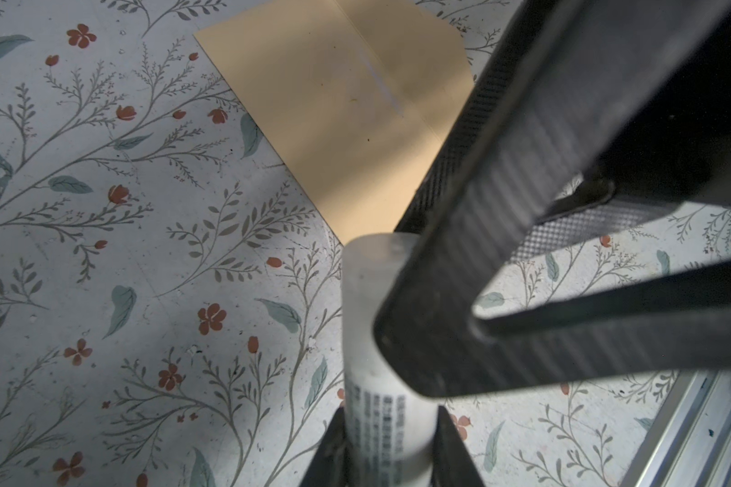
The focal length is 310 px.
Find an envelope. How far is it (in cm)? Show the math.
Position in the image: (345, 70)
Edge pixels: (273, 146), (447, 23)
Size in pixels = √((447 − 273)² + (146 − 23)²) = 213 px
Actual size ≈ 15.7 cm
Depth = focal length × actual size ÷ size in pixels = 310 × 15.7 ÷ 213 = 22.8 cm
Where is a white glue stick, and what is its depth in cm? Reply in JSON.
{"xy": [390, 419], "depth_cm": 6.6}
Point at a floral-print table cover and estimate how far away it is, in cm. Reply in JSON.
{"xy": [148, 381], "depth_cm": 17.6}
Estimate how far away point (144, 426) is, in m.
0.172
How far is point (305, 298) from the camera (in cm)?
20.2
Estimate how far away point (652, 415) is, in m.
0.235
